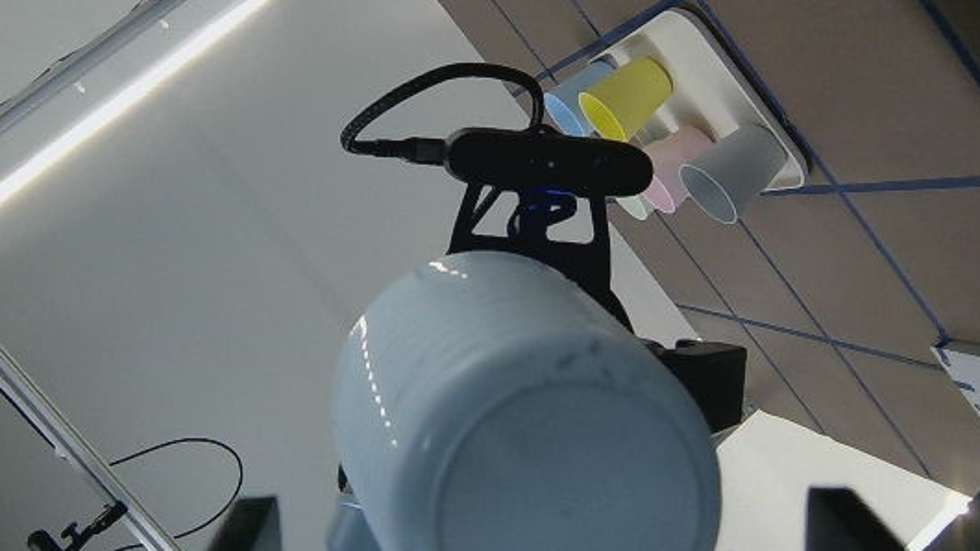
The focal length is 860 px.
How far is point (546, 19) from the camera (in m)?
1.131
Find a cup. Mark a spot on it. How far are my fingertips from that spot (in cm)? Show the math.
Where the fingertips would meet: at (538, 511), depth ~ 16.0 cm
Cup: at (736, 169), depth ~ 82.9 cm
Ahead = object depth - fingertip depth = 82.9 - 16.0 = 66.9 cm
Right of the fingertips ~ 24.0 cm
Down from the fingertips ~ -8.9 cm
Straight-line distance = sqrt(ahead**2 + right**2 + down**2) = sqrt(66.9**2 + 24.0**2 + (-8.9)**2) = 71.6 cm
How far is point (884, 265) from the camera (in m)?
0.844
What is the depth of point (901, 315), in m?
0.884
